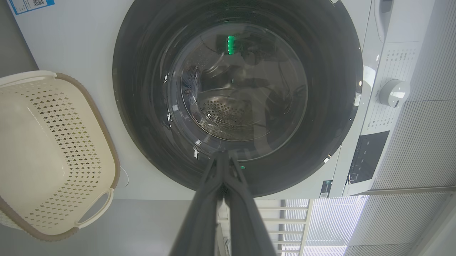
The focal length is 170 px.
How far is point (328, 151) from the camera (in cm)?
37.7
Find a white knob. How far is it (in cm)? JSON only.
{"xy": [393, 92], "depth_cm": 33.8}
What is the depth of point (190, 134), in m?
0.443
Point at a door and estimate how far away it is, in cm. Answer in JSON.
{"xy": [142, 117], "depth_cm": 37.4}
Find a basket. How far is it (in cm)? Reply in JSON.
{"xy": [103, 132], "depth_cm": 42.8}
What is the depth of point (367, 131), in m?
0.395
